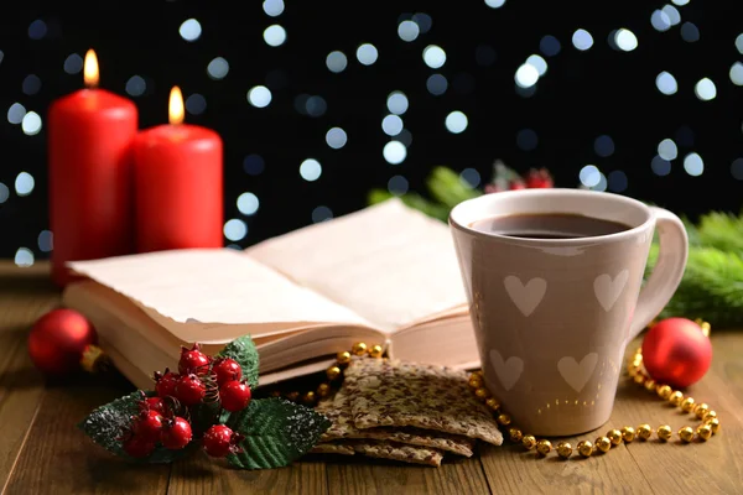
- Camera-to-ceramic mug at (564, 302) range?
- Looks like 70.0 cm.
- What is the distance between the camera and the book page at (212, 288)?
- Roughly 81.3 cm from the viewpoint.
- I wonder if the red candle at (91, 173) is further away from the camera than the square cracker at (416, 399).
- Yep.
- farther from camera: the point at (188, 411) than the point at (349, 97)?
- Nope.
- Work out which of the point at (330, 363) and the point at (177, 55) is closer to the camera.
- Should be the point at (330, 363).
- camera to the gold bead garland at (544, 443) distance pls
- 71.9 cm from the camera.
